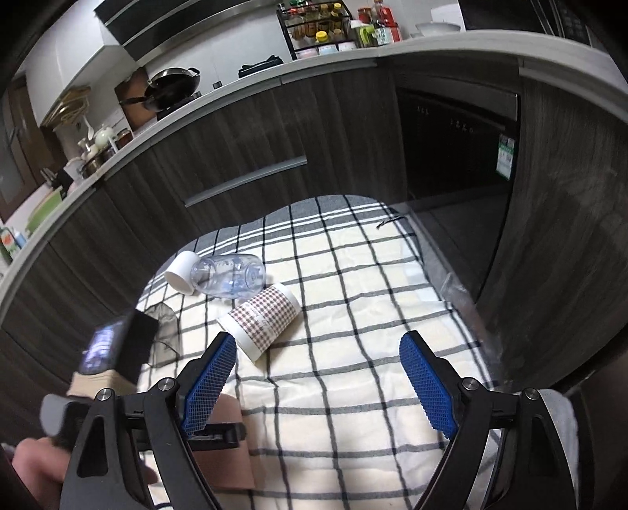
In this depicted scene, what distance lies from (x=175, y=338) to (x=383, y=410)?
338mm

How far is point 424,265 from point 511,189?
0.885 feet

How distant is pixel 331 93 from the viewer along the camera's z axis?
28.41 inches

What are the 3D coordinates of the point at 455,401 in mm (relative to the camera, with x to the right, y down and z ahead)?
(48, 46, 65)

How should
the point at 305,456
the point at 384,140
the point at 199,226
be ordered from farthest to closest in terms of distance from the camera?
the point at 199,226, the point at 384,140, the point at 305,456

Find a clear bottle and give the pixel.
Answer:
(227, 276)

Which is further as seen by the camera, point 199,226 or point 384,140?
point 199,226

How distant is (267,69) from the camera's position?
0.621 m

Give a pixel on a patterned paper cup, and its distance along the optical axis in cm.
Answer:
[260,321], 27.2 cm

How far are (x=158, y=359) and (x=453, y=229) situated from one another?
2.751 feet

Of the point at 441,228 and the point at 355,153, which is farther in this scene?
the point at 355,153

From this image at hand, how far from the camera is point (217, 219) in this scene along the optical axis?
1.060m

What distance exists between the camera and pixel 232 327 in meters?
0.257

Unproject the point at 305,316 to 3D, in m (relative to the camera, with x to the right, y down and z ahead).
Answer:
(-0.016, 0.064, 0.326)

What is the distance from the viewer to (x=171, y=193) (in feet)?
3.034

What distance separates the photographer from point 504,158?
0.329 metres

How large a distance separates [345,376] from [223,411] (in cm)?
13.9

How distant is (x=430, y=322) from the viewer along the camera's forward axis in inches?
10.53

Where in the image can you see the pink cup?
(230,467)

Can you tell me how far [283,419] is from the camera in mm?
232
